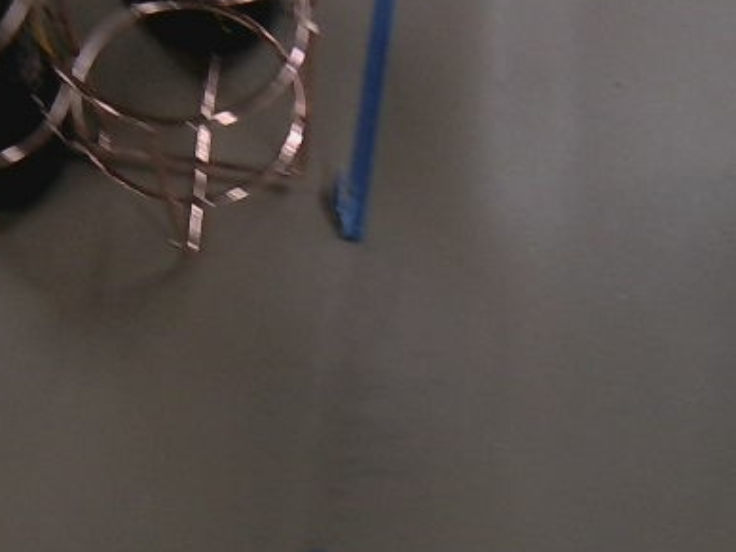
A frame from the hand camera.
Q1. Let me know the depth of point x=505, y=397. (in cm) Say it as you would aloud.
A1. thirty-nine centimetres

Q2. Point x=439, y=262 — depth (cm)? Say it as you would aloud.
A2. forty centimetres

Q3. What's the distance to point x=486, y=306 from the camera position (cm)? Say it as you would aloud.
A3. forty centimetres

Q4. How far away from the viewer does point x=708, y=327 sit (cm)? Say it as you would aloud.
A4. forty-one centimetres

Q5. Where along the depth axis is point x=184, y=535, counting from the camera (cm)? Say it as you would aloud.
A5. thirty-five centimetres

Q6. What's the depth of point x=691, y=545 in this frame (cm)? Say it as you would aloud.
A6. thirty-seven centimetres

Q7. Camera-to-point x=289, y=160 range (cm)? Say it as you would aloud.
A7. forty-one centimetres

